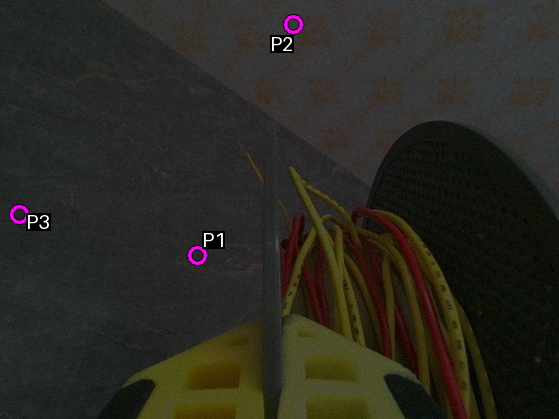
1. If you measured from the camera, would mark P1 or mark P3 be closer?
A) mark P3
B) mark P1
A)
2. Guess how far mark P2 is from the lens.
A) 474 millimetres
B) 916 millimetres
A)
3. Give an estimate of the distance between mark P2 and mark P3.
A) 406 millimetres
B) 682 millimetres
A)
